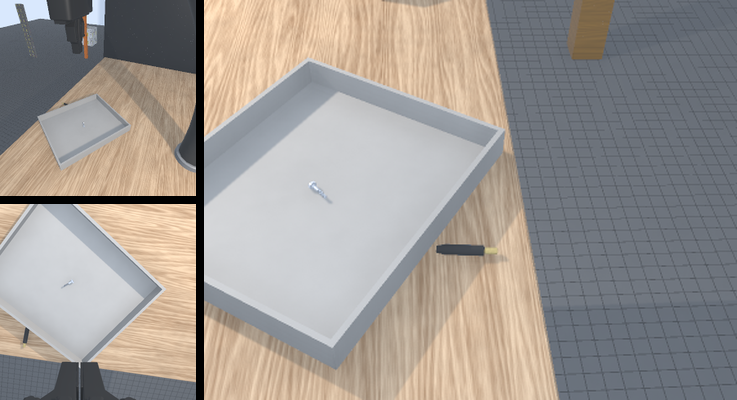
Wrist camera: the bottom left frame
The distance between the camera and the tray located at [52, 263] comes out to 39 cm.
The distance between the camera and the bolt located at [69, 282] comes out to 39 cm.
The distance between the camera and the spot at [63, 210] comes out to 36 cm.
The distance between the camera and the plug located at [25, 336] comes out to 42 cm.
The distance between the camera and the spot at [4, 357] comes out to 115 cm.
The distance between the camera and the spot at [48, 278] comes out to 39 cm.
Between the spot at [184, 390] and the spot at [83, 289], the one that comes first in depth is the spot at [83, 289].
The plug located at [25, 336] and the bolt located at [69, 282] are 14 cm apart.
